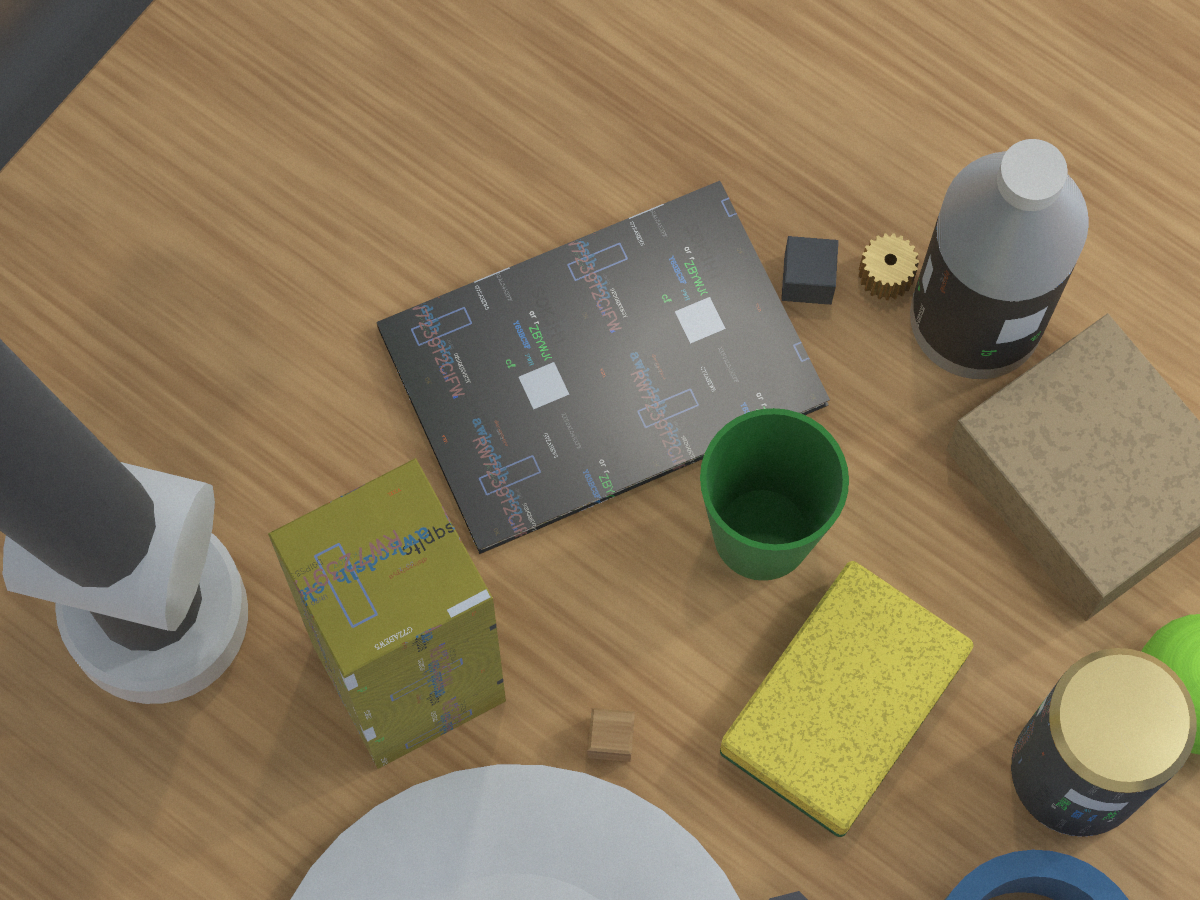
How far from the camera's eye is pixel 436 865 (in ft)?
4.23

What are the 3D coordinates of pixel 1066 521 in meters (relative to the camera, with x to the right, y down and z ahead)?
(0.227, 0.035, 1.302)

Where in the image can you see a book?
[598,364]

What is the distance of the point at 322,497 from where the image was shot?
1354 millimetres

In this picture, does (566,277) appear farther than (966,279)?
Yes

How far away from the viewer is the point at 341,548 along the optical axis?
1.14 m

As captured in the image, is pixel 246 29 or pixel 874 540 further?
pixel 246 29

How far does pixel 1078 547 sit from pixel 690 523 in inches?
7.64

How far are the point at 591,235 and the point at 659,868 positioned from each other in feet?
1.08

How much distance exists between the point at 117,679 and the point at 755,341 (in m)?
0.36

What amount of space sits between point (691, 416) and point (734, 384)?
0.03 m

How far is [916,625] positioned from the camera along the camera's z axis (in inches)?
51.49

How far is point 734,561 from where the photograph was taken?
1315 mm

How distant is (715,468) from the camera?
4.225 ft

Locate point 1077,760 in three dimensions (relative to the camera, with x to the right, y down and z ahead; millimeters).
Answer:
(212, 138, 1191)

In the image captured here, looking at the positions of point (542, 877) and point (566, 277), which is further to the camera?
point (566, 277)

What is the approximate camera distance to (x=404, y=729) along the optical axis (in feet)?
4.15

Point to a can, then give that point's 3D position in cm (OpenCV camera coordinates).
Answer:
[1103, 742], at (22.4, 13.0, 119.3)

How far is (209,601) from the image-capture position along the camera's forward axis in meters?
1.30
